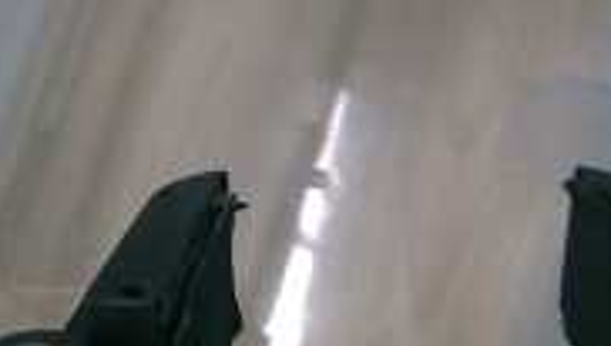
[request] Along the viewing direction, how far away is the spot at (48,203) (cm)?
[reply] roughly 26.6 cm
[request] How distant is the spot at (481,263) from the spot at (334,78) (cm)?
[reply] roughly 8.1 cm
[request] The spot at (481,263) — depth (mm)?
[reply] roughly 234 mm
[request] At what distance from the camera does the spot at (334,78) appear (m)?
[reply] roughly 0.255 m
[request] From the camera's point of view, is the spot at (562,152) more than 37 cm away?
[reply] no
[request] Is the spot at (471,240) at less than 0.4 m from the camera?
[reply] yes
